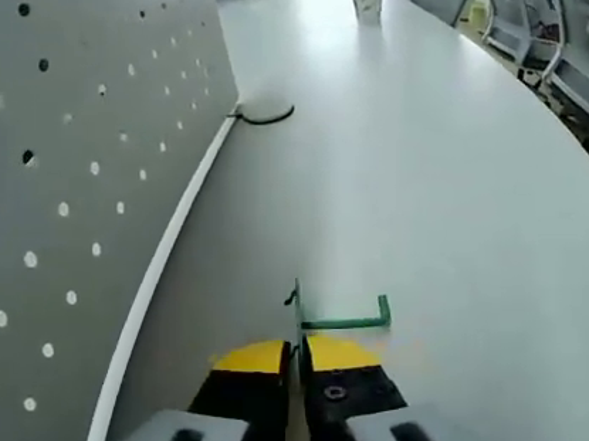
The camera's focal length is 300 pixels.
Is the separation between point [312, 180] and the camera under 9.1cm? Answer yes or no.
No

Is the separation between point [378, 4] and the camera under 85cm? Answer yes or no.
Yes

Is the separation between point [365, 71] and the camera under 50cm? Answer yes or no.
Yes

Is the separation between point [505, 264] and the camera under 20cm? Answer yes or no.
Yes

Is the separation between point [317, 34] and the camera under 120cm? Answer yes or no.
Yes

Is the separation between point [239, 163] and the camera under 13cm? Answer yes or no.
No

